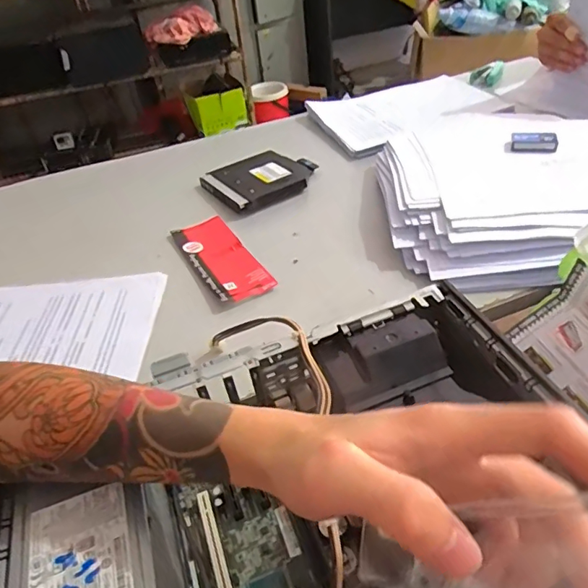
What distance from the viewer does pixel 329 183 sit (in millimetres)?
732

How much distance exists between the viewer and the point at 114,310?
56.6 centimetres

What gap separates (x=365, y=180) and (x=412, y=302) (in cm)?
38.6

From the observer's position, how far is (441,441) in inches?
7.52

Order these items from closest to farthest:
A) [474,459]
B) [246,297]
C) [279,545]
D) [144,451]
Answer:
[474,459] → [144,451] → [279,545] → [246,297]

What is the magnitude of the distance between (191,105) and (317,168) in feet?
6.401

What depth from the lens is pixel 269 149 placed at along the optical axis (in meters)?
0.820

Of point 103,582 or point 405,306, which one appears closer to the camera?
point 103,582

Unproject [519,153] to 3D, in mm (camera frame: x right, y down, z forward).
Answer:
(286, -178, 632)

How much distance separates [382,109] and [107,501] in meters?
0.867

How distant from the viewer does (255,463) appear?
22.4 cm

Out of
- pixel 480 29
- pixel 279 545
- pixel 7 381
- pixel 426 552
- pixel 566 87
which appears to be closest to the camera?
pixel 426 552

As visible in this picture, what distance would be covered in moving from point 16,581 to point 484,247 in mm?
477

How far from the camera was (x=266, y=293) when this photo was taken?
1.836ft

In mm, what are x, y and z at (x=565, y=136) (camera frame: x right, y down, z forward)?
(371, -216, 683)

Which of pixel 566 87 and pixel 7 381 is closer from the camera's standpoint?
pixel 7 381

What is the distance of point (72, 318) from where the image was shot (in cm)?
58.2

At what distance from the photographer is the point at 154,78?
8.505 feet

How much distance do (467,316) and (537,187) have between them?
359 millimetres

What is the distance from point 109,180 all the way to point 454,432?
78.9 centimetres

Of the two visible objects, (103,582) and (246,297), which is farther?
(246,297)

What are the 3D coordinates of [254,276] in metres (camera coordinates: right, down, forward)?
(-0.046, -0.021, 0.582)

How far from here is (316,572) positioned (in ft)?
1.076
